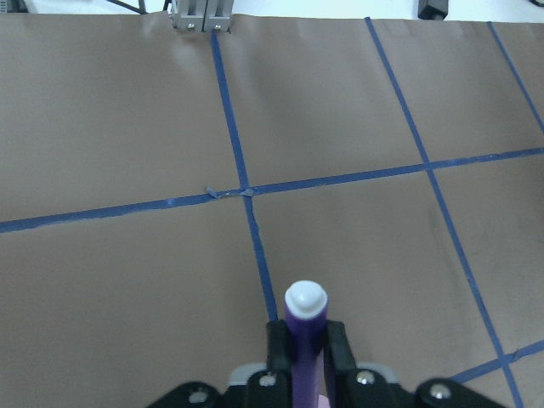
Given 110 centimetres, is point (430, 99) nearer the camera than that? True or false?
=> true
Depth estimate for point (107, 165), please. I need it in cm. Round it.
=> That's 39 centimetres.
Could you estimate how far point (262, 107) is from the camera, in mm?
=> It's roughly 460 millimetres from the lens.
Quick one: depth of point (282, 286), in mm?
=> Roughly 392 millimetres.
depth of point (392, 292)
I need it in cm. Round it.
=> About 42 centimetres from the camera.
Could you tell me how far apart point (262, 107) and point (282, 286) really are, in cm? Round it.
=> roughly 21 centimetres
